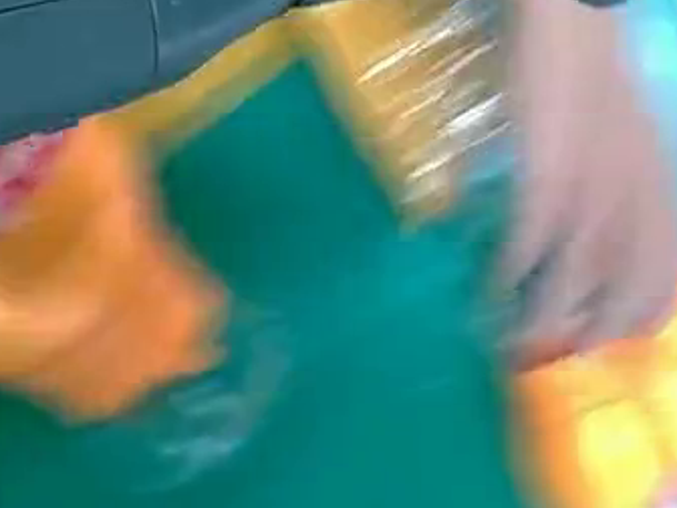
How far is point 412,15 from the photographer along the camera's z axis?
40.8 centimetres

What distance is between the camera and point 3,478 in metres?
0.261

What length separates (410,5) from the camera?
1.342 ft

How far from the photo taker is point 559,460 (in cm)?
42.3

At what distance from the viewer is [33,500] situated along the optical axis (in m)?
0.266

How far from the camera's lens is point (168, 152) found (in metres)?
0.316

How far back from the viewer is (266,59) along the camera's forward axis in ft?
1.152

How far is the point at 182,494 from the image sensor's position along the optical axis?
302mm

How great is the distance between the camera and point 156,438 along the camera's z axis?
297mm

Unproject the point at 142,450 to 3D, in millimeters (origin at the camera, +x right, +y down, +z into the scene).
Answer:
(-63, 63, 293)
